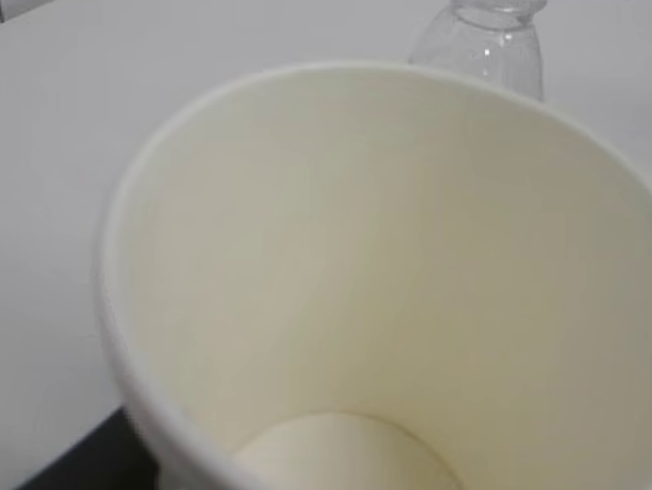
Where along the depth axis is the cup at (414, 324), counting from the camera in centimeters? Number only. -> 14.5
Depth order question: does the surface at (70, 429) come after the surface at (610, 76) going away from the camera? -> no
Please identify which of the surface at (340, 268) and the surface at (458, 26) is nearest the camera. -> surface at (340, 268)
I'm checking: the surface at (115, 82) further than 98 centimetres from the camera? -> no
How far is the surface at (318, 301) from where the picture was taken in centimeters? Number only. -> 14.2
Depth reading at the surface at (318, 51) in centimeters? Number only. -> 51.3
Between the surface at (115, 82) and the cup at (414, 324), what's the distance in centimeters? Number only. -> 36.7
